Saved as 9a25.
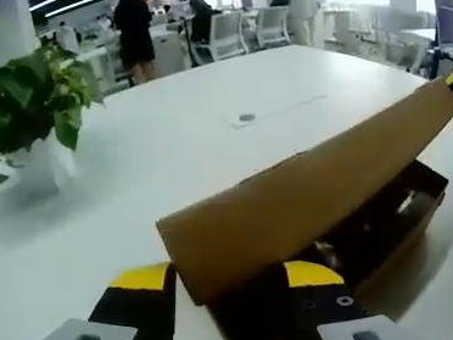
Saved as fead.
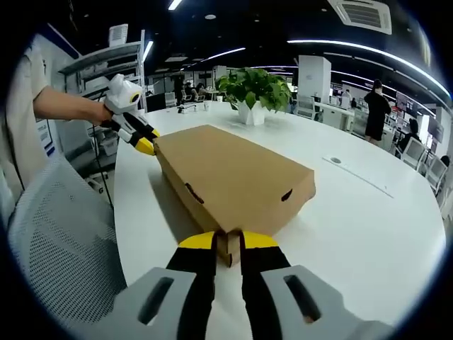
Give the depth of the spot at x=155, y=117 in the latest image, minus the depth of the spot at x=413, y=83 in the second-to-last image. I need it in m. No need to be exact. 0.38 m
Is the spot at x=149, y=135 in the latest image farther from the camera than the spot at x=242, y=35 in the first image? no
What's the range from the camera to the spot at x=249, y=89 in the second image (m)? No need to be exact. approximately 0.59 m
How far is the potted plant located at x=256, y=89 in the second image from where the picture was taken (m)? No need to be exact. approximately 0.59 m
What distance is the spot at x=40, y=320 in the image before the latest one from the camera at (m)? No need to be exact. approximately 0.24 m
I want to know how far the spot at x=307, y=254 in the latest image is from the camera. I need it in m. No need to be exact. approximately 0.16 m
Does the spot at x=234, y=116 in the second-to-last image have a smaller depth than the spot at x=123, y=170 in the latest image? no
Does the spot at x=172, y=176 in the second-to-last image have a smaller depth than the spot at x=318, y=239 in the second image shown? no
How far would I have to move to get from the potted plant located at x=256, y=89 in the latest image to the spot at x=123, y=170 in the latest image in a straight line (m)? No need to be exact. approximately 0.60 m
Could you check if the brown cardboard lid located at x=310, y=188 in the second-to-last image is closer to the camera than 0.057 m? no
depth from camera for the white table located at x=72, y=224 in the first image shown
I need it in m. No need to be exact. approximately 0.39 m
